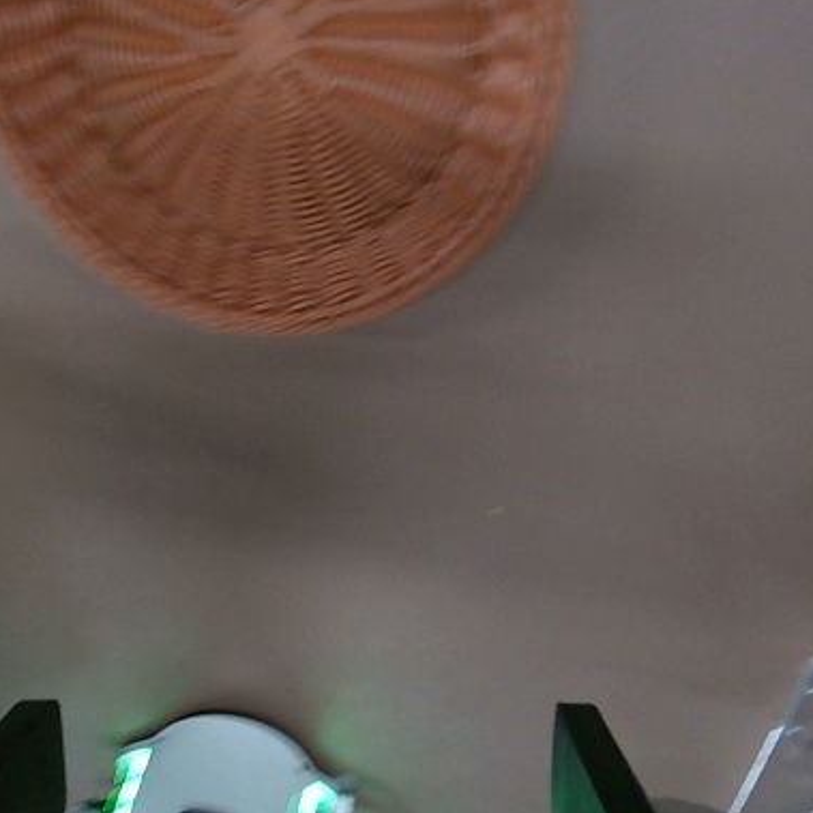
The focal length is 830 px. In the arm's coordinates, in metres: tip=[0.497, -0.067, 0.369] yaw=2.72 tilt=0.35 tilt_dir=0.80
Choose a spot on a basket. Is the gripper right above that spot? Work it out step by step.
Basket: at (267, 108)
Where the gripper would land: (421, 269)
Offset right in the image ≈ -0.086 m
Offset up in the image ≈ 0.074 m
Image right, in the arm's axes = (cos(yaw), sin(yaw)) = (cos(2.72), sin(2.72)) = (-0.912, 0.409)
Image up, in the arm's axes = (-sin(yaw), cos(yaw)) = (-0.409, -0.912)
Move = offset right × image right + offset up × image up = -0.086 × (-0.912, 0.409) + 0.074 × (-0.409, -0.912) = (0.048, -0.103) m
Target = tip + move = (0.497, -0.067) + (0.048, -0.103) = (0.545, -0.170) m
Distance to move = √(0.048² + (-0.103)²) = 0.114 m
Lined up (within 0.02 m)? 0.114 ≥ 0.02, so no
